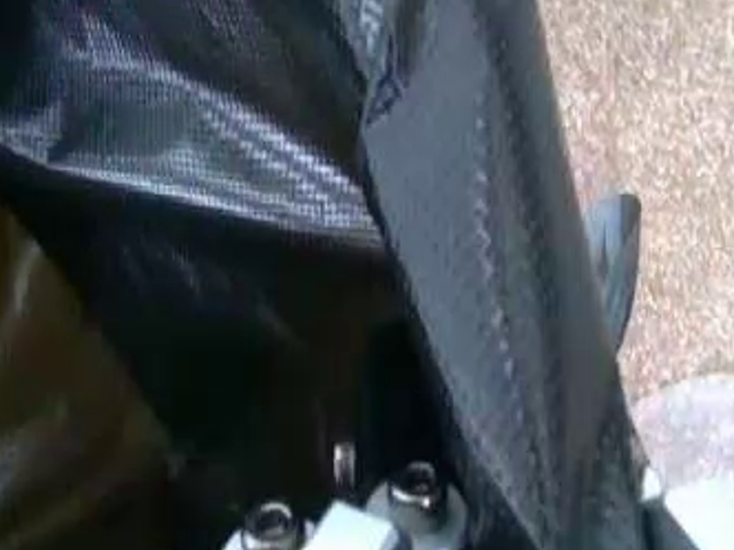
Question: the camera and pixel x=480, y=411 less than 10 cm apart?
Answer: Yes

